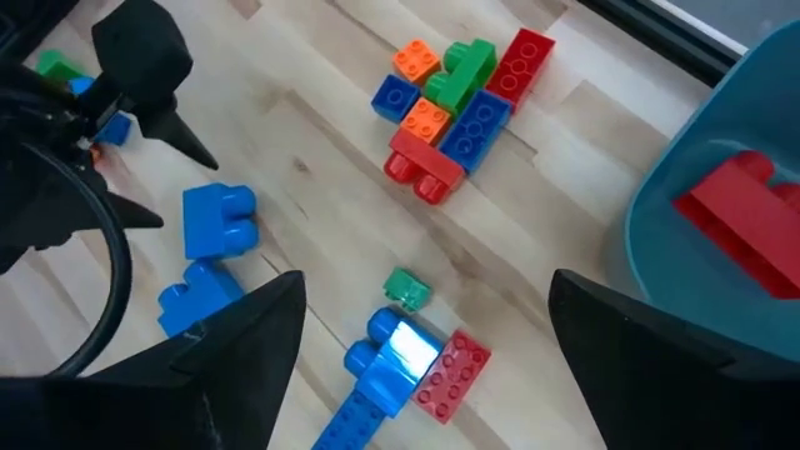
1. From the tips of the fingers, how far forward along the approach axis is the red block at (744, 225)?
15 cm
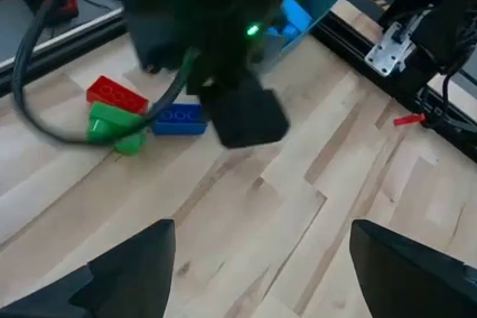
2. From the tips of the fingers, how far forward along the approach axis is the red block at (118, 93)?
33 cm
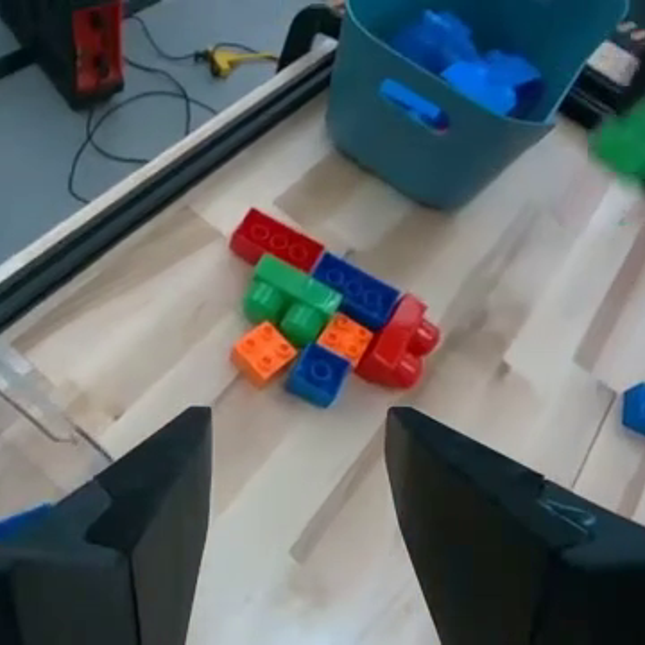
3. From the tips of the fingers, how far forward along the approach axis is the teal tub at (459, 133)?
35 cm
